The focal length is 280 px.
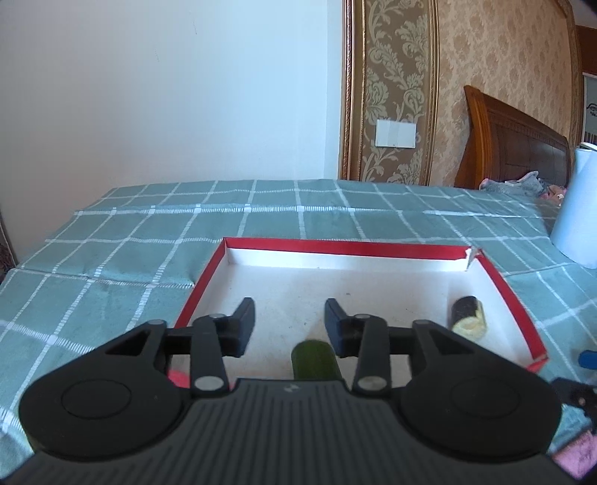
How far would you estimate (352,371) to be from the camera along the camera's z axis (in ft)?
0.651

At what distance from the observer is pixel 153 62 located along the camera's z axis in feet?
2.004

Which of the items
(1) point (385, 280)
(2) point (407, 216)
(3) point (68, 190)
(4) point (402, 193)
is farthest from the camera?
(3) point (68, 190)

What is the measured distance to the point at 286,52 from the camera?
2.333 ft

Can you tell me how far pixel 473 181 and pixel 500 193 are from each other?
0.378 meters

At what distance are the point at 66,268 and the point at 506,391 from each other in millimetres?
450

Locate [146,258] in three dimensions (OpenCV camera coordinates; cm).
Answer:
(-19.4, 3.0, 33.6)

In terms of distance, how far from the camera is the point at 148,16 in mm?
534

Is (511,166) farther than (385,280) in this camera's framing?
Yes

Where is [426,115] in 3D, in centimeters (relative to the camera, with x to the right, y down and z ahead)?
(49.2, -43.7, 85.8)

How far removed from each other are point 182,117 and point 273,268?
0.625 m

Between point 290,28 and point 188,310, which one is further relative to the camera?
point 290,28

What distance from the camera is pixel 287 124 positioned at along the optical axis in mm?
818

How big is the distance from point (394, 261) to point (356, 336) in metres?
0.238

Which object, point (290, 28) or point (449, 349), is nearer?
point (449, 349)

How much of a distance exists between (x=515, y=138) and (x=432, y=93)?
66.3 centimetres

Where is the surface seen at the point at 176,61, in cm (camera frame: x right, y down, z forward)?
(-32.9, -50.0, 63.2)

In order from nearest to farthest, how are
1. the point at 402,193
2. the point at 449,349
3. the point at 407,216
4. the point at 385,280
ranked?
the point at 449,349
the point at 385,280
the point at 407,216
the point at 402,193

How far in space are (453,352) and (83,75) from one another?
3.170 ft

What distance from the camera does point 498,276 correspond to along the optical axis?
0.827 ft

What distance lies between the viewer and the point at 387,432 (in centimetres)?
4.3

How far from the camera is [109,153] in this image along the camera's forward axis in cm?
68.5

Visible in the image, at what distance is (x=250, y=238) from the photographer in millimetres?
319
